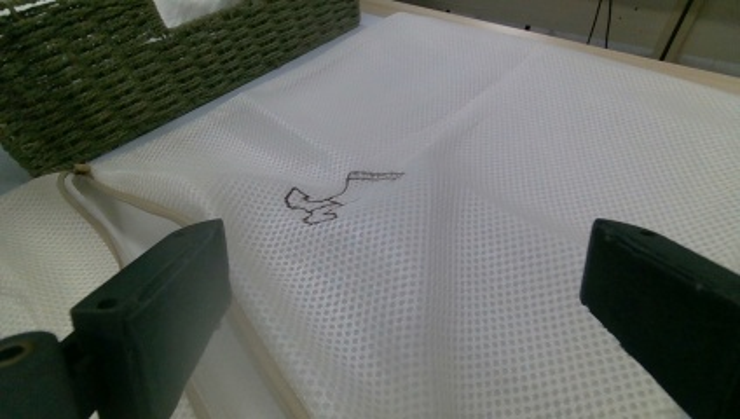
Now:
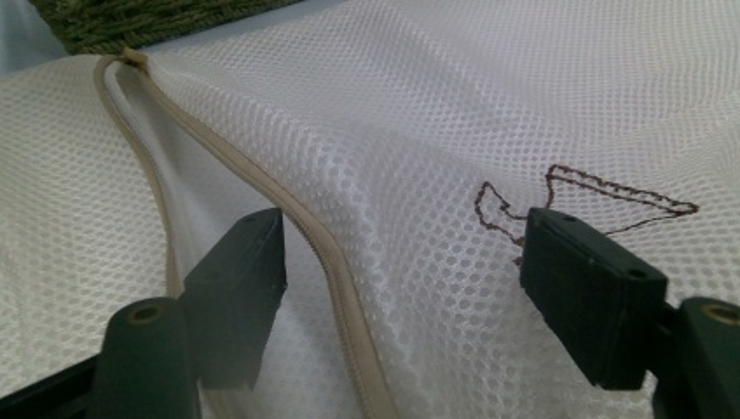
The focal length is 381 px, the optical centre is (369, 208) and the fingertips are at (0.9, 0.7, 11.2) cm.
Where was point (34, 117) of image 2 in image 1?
[18, 220]
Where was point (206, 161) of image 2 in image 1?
[136, 216]
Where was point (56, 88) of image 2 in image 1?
[31, 198]
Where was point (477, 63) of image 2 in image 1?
[306, 125]
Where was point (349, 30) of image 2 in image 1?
[226, 121]
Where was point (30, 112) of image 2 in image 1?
[16, 217]
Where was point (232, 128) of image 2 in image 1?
[147, 191]
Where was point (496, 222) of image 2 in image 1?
[298, 205]
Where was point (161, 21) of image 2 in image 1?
[97, 143]
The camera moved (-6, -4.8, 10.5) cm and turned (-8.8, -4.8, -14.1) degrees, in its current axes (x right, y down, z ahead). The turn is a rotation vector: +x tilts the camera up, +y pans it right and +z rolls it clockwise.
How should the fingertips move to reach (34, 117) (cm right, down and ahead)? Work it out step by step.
Same point in image 1: (18, 220)
Lens distortion: small
With the camera's turn undone = (18, 220) rotated by (8.8, 4.8, 14.1) degrees = (80, 84)
Disparity in x = 80 - 34 = 46 px
Pixels from centre = 80 - 369 = -289 px
Depth = (focal length · move right - pixels from centre · move ahead) / disparity = (381 · (-6) - (-289) · 10.5) / 46 = (-2286 - (-3034.5)) / 46 = 748.5 / 46 = 16.3 cm
Right of the camera ≈ -14.5 cm
Down from the camera ≈ -3.9 cm
Offset = (right, down, depth) - fingertips = (-14.5, -3.9, 16.3) - (0.9, 0.7, 11.2) = (-15.4, -4.6, 5.1) cm
If I closed now, would that point be between the fingertips? no
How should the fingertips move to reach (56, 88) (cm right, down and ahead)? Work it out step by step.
Same point in image 1: (31, 198)
Lens distortion: small
With the camera's turn undone = (31, 198) rotated by (8.8, 4.8, 14.1) degrees = (94, 66)
Disparity in x = 94 - 56 = 38 px
Pixels from centre = 94 - 369 = -275 px
Depth = (focal length · move right - pixels from centre · move ahead) / disparity = (381 · (-6) - (-275) · 10.5) / 38 = (-2286 - (-2887.5)) / 38 = 601.5 / 38 = 15.8 cm
Right of the camera ≈ -13.1 cm
Down from the camera ≈ -5.1 cm
Offset = (right, down, depth) - fingertips = (-13.1, -5.1, 15.8) - (0.9, 0.7, 11.2) = (-14.0, -5.8, 4.6) cm
If I closed now, would that point be between the fingertips? no
